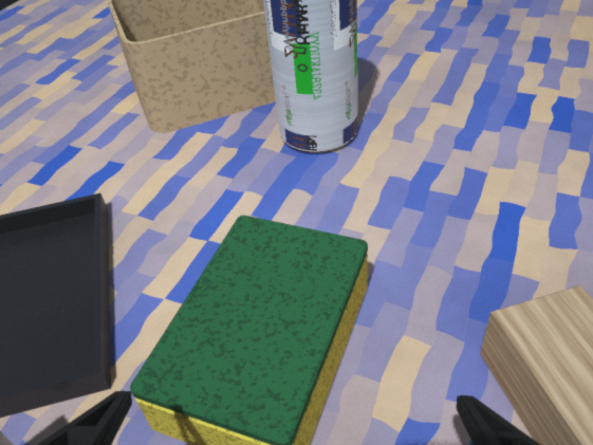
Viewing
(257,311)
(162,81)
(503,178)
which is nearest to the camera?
(257,311)

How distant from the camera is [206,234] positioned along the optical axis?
0.322 meters

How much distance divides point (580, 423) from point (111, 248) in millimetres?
244

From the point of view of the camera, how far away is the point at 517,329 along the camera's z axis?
0.223 meters

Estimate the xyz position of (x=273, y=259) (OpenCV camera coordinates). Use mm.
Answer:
(-11, 17, 258)

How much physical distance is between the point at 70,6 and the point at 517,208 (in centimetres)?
49.6

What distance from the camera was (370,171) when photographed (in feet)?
1.151

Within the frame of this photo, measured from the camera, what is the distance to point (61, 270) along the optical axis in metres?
0.307

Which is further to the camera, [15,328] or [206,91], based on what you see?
[206,91]

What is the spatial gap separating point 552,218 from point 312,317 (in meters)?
0.159

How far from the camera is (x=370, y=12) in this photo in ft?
1.691

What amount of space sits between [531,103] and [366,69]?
12.5 centimetres

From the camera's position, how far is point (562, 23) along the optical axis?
1.539 feet

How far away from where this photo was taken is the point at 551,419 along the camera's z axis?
0.205m

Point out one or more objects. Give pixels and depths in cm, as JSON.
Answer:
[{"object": "can", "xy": [313, 54], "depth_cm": 31.7}, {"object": "sponge", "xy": [257, 344], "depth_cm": 22.5}, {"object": "block", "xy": [566, 377], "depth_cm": 20.6}, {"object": "bin", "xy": [199, 57], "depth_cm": 37.4}]

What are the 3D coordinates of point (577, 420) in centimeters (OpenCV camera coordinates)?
(9.7, 6.8, 19.5)

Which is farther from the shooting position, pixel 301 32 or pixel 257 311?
pixel 301 32

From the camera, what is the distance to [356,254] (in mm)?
256
